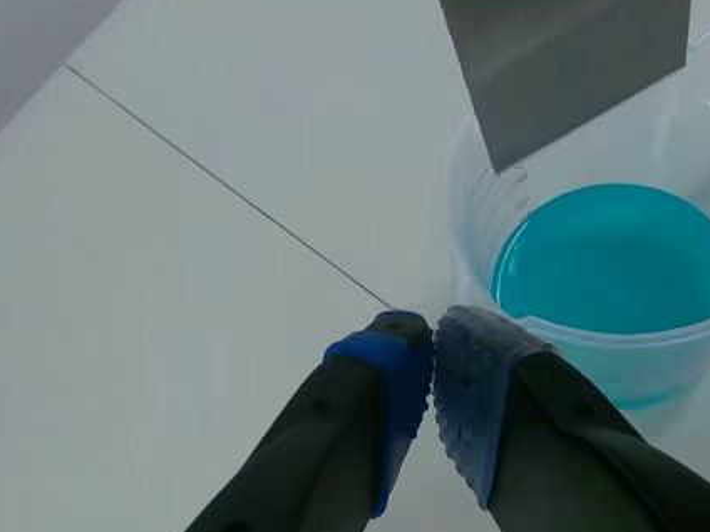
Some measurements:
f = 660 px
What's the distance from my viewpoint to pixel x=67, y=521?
27.5 cm
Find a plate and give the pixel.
x=563, y=5
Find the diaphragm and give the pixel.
I can't spot any diaphragm.
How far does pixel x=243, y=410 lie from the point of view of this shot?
27.1 cm
